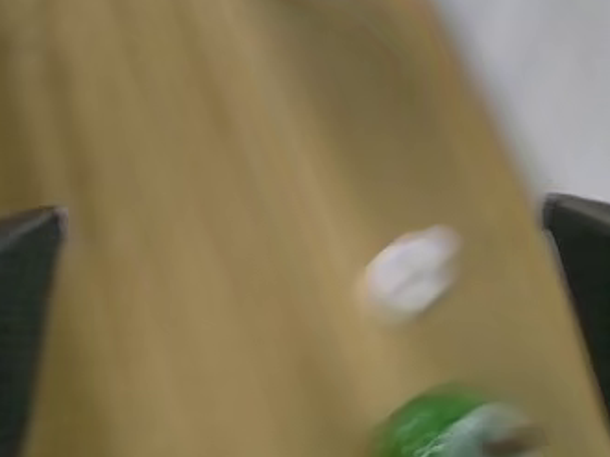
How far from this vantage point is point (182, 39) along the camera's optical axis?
31.9 centimetres

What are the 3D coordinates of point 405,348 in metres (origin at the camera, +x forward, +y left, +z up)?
(0.292, -0.039, -0.046)

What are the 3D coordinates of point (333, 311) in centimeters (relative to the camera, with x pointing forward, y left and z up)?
(29.1, -1.1, -3.2)

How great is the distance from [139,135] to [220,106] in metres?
0.04

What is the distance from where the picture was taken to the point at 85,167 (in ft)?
0.94

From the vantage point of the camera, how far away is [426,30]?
0.35m

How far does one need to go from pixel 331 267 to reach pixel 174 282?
0.209ft

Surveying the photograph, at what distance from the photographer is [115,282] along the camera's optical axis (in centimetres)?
27.5

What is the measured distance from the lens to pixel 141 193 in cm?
28.9

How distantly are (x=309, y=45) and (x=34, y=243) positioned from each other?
26.3 centimetres

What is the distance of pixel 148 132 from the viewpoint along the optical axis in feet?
0.98

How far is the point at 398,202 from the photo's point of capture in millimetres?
316

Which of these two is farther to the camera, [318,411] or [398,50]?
[398,50]

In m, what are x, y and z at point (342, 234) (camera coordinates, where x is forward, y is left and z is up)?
(0.305, -0.015, -0.002)

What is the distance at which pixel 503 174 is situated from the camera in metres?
0.33

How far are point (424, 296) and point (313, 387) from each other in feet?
0.18

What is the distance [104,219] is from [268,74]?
0.329 feet

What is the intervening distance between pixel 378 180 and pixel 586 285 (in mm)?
223

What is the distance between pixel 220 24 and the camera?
32.7 cm
